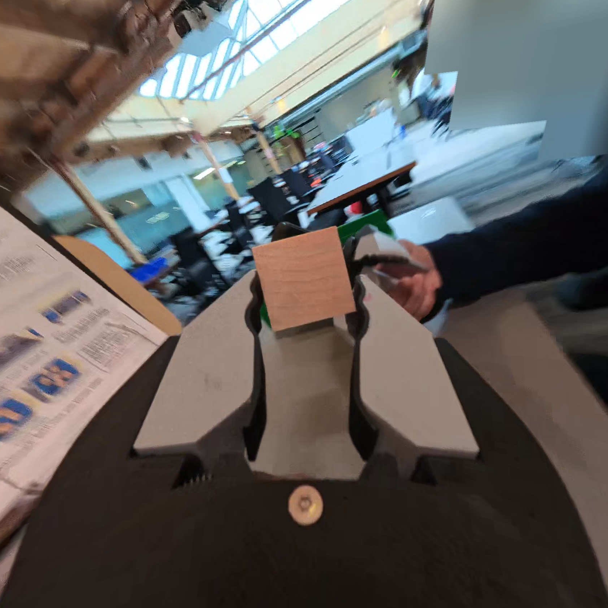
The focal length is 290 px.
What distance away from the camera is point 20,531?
51.3 centimetres

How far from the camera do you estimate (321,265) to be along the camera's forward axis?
0.131 metres

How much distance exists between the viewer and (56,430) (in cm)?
32.8

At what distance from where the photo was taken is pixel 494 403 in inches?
2.81

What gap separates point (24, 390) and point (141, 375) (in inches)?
14.70

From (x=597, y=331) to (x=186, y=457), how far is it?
4.992ft

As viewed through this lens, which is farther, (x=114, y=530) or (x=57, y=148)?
(x=57, y=148)

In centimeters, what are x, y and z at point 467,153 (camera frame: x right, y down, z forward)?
(238.5, -218.3, 417.5)

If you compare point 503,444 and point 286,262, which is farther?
point 286,262

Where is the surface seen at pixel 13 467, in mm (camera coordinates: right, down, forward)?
(-287, 162, 294)

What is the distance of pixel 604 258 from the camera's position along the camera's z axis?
1.157 feet

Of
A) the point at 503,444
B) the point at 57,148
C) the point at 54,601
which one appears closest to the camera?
the point at 54,601

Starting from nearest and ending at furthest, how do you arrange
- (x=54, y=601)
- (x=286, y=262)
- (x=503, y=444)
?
(x=54, y=601)
(x=503, y=444)
(x=286, y=262)

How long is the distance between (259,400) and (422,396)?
0.042 meters

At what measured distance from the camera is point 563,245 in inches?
14.15

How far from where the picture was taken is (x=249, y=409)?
0.071 meters

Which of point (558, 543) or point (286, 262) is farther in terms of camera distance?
point (286, 262)

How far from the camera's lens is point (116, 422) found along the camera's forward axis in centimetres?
6.8

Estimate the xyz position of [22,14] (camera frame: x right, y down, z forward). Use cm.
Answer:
(-271.3, -279.0, 284.6)

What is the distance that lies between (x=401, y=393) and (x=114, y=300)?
479 mm

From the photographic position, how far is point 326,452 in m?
0.313

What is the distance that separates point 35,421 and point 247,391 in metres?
0.386

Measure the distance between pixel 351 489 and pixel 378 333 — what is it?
0.051 m
